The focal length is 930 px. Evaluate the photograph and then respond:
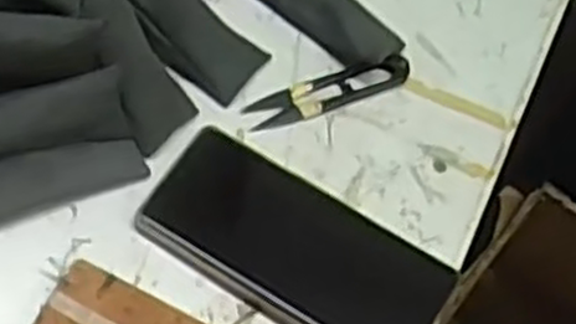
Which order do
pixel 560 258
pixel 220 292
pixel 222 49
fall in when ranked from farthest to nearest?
pixel 560 258, pixel 222 49, pixel 220 292

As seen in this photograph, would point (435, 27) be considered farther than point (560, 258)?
No

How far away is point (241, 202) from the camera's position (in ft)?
2.822

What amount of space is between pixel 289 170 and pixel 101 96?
11.3 cm

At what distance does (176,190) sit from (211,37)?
13.73 inches

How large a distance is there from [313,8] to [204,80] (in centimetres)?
8.1

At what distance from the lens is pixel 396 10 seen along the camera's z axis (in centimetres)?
59.0

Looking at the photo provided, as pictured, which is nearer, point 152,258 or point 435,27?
point 152,258

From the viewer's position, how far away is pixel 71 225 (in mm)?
485

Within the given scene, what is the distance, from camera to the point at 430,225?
0.518 meters

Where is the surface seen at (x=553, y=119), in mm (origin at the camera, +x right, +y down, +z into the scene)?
(218, -34, 813)

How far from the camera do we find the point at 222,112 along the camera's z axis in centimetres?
53.3

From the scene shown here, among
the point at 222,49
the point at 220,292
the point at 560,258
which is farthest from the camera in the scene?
the point at 560,258

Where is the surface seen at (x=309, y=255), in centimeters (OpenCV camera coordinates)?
(1.9, 8.4, 83.8)

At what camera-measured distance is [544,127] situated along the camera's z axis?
0.822 m

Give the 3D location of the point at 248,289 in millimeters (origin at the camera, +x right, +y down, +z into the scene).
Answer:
(-20, 67, 484)

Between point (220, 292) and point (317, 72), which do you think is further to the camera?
point (317, 72)

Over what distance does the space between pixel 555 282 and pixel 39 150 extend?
60.9 centimetres

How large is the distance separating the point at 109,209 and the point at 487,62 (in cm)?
24.4

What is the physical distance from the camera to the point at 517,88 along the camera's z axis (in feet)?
1.871

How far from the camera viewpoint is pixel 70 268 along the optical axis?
459mm

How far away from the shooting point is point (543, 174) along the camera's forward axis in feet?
2.779

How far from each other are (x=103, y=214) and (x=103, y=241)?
1.7 centimetres
